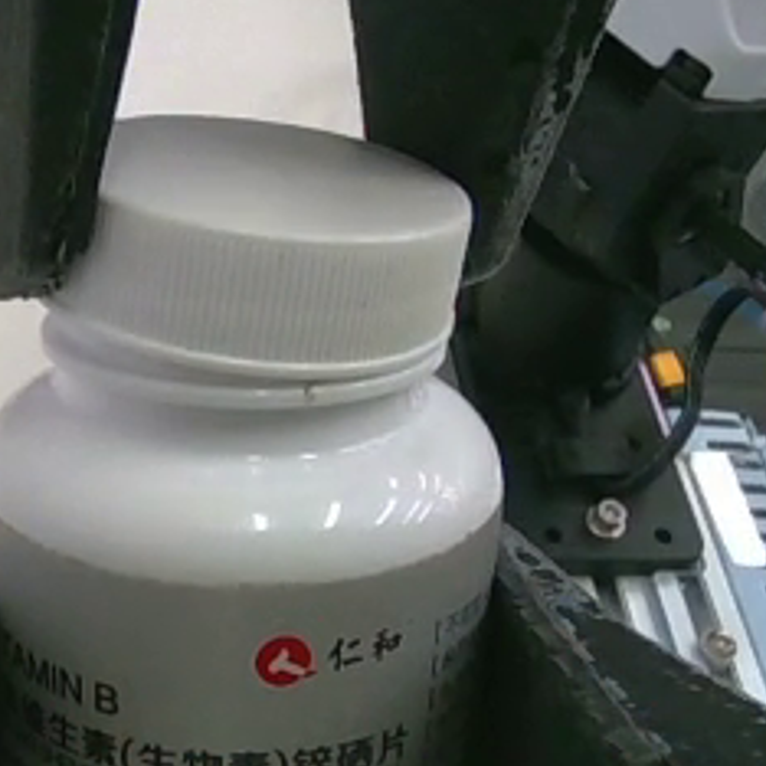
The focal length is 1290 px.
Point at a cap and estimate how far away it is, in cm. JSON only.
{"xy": [256, 247], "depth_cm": 10.0}
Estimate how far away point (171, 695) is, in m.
0.107
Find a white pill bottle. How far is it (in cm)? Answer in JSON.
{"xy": [243, 499], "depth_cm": 10.5}
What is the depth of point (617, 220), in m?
0.378
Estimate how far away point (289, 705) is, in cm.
10.8
